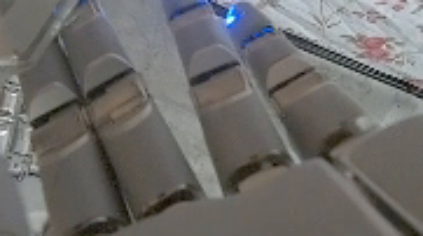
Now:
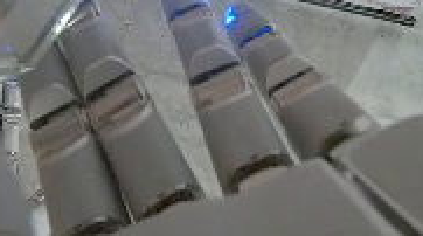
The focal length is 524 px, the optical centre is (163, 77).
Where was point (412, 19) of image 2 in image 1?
out of view
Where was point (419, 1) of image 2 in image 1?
out of view
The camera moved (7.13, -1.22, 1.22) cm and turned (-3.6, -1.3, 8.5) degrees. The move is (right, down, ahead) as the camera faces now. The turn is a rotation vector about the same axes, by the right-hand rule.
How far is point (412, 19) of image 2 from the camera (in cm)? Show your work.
Same point in image 1: out of view, so can't triangulate
Estimated depth ~ 112.4 cm
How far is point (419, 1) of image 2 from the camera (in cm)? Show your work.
Same point in image 1: out of view, so can't triangulate
Estimated depth ~ 101.8 cm
